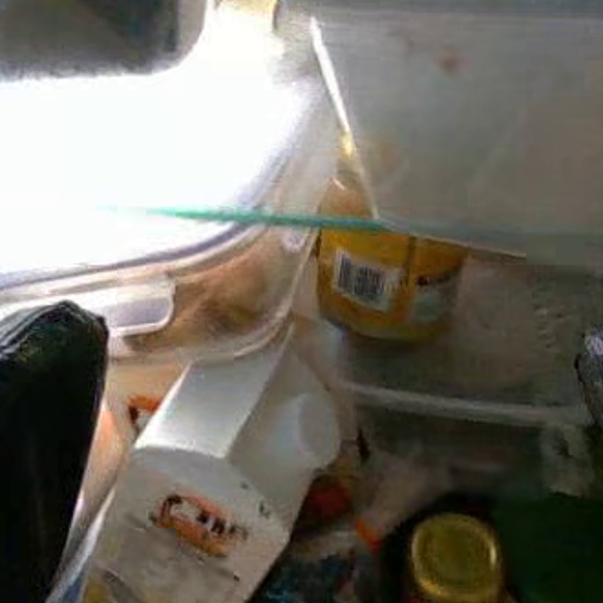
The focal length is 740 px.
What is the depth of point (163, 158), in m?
0.252
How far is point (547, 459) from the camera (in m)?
0.262
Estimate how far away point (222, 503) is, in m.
0.259
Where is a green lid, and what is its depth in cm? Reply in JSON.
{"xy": [578, 578], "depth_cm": 27.5}
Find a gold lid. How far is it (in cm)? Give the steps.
Pixel: (457, 567)
Edge pixels: (410, 565), (501, 565)
Span in the image = 501 − 410 = 91 px
Real span ≈ 3.4 cm
Depth = focal length × real span / span in the image = 740 × 3.4 / 91 = 27.6 cm
